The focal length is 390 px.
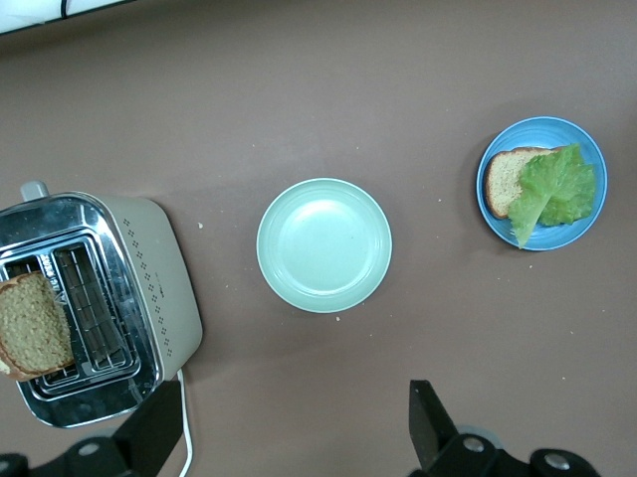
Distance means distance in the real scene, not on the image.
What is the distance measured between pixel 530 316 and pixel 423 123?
1.139 feet

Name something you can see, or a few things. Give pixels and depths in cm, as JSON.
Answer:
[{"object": "toaster", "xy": [151, 288], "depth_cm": 44.3}, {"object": "ruffled green lettuce leaf", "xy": [556, 184], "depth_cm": 54.4}, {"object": "pale green plate", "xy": [325, 244], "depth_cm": 58.5}, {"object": "blue plate", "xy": [580, 228], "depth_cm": 58.0}]

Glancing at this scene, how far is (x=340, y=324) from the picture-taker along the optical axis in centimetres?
60.2

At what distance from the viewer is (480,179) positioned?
0.576m

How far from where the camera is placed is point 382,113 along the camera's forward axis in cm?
58.0

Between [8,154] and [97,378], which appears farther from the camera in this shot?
[8,154]

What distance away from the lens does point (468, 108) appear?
58.3cm

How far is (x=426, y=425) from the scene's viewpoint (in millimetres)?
123

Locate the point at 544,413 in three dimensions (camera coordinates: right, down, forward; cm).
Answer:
(36.2, 27.8, 62.0)

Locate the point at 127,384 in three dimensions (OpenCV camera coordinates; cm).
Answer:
(-21.1, 15.4, 41.7)

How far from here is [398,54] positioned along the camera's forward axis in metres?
0.574

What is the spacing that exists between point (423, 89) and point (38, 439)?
80.7 centimetres

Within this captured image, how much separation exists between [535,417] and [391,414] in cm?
23.6

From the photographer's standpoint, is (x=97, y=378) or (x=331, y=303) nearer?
(x=97, y=378)

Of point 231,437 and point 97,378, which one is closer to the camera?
point 97,378

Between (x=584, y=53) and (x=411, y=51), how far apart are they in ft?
0.868

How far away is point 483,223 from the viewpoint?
0.596 metres

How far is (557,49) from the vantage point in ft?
1.899
